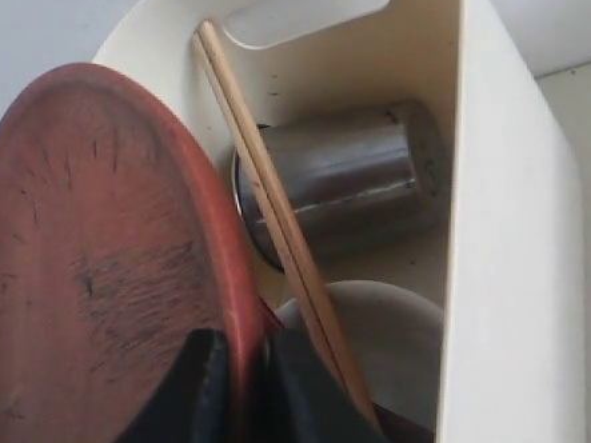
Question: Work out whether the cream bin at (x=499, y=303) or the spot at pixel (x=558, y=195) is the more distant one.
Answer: The farther one is the spot at pixel (x=558, y=195).

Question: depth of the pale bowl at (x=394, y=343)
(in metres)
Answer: Approximately 0.279 metres.

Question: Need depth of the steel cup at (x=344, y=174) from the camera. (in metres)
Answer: Around 0.286 metres.

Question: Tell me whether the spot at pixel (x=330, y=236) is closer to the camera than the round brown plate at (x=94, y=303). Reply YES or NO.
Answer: NO

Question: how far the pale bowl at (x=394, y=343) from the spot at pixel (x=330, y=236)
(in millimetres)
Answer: 55 millimetres

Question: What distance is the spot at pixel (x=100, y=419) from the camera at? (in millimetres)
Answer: It's 157 millimetres away.

